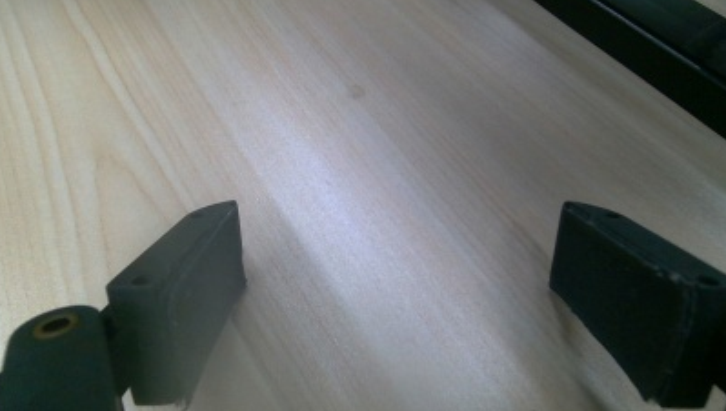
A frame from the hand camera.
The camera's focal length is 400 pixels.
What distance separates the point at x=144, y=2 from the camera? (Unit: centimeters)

Approx. 15.8 cm

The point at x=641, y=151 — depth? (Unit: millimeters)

Approx. 119 mm

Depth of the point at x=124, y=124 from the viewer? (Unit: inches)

Approx. 5.0 in

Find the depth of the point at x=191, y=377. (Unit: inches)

Approx. 2.6 in

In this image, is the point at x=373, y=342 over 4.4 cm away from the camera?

Yes

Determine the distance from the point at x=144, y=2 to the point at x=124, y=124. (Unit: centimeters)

Approx. 6.5 cm

